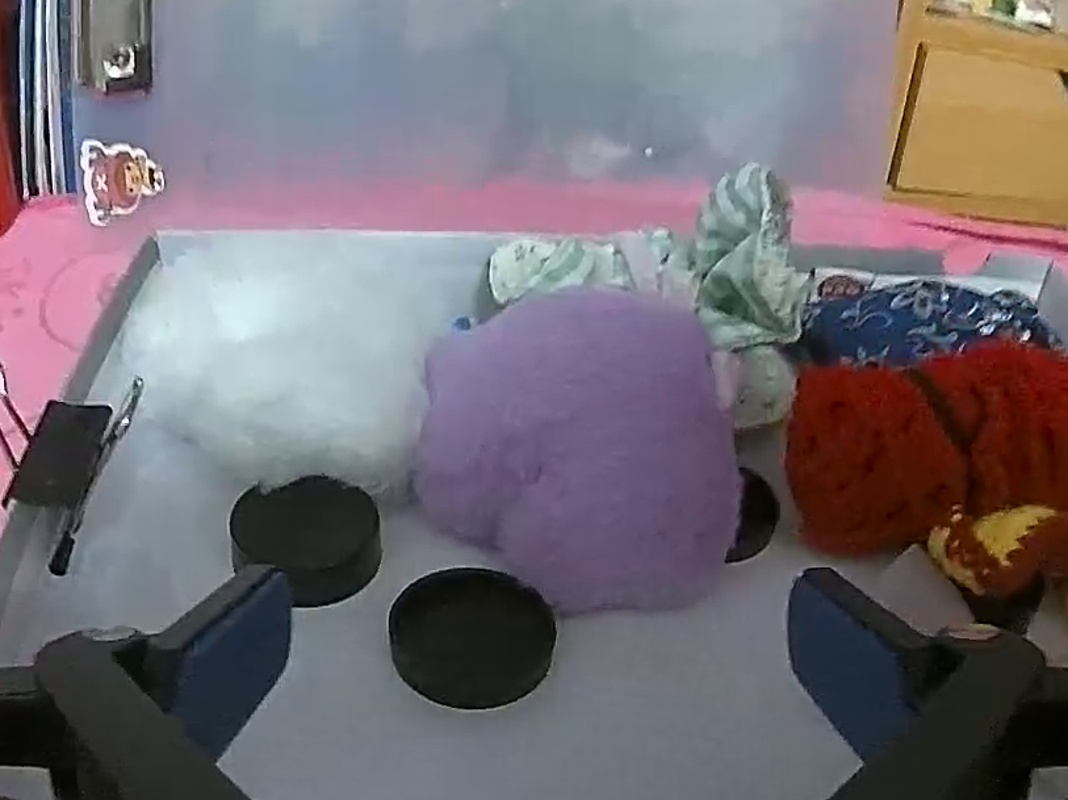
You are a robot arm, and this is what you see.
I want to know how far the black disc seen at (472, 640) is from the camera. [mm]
It's roughly 191 mm from the lens.
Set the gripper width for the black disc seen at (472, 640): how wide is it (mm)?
Something like 33 mm.
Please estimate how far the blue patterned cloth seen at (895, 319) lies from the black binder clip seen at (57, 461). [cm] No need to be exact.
roughly 23 cm
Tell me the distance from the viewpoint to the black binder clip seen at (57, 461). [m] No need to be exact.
I'd say 0.18 m.
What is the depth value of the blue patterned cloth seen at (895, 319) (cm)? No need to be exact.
Maybe 28 cm.
